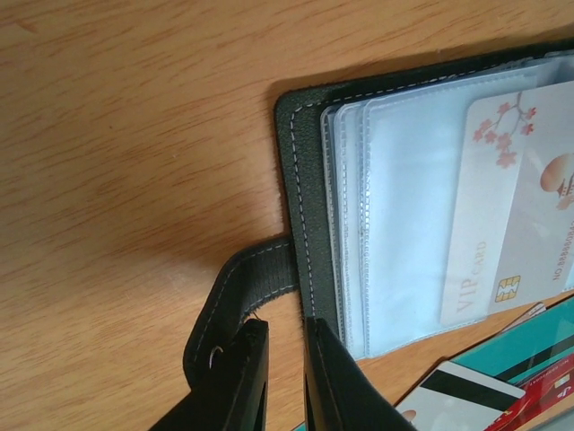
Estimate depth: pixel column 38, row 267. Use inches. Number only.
3.5
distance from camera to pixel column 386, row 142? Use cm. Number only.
9.2
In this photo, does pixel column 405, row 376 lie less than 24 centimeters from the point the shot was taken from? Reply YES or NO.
YES
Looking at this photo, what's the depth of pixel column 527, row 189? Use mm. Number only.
111
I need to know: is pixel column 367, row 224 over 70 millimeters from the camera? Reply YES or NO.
YES
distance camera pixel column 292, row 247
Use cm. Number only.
10.6
